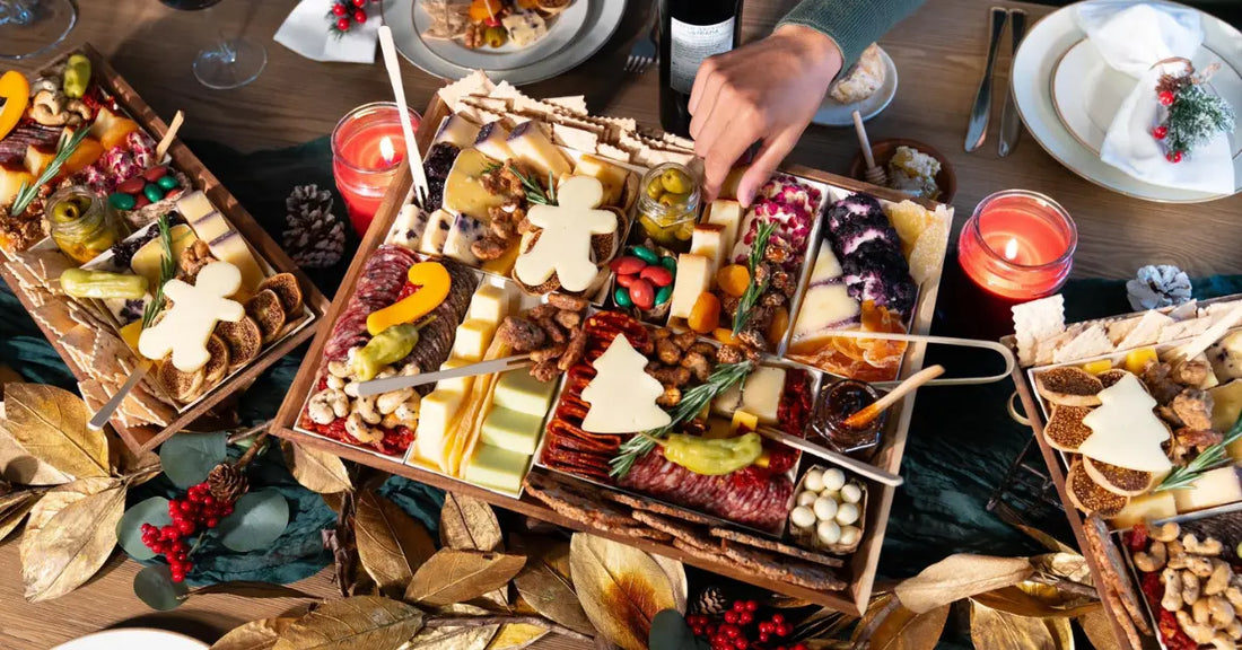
Given the red glass candle holder at (368, 158) and the cracker at (778, 547), return the one closer to the camera. -> the cracker
In three-dimensional space, how far apart are the silver knife at (443, 375) and the rosemary sprig at (680, 414)? Round it. -> about 7 in
Determine whether the silver knife at (443, 375) is positioned at a distance of less than 60 in from the camera. Yes or no? -> yes
camera to the wooden tray at (534, 507) distance pls
Round it. -> about 33 in
I need to know which is nearer the camera, the spot at (1055, 24) or the rosemary sprig at (680, 414). -> the rosemary sprig at (680, 414)
Measure the red glass candle holder at (368, 158) to the wooden tray at (534, 507), straight line. Round it. -> about 14 in
Quick one: depth of the spot at (528, 474)? Round it. -> about 33 in
